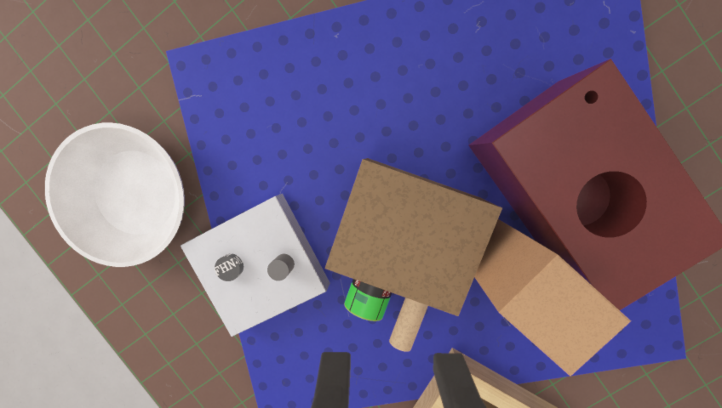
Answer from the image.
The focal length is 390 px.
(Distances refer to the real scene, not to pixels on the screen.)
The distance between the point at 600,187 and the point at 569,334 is 11.2 cm.
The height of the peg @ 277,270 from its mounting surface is 1.6 cm.
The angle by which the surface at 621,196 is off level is 90°.
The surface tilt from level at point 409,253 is 0°.
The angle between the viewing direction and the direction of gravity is 8°.
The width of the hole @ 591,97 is 0.7 cm.
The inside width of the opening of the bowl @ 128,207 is 9.5 cm.
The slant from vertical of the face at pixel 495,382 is 0°.
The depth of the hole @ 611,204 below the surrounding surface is 3.6 cm.
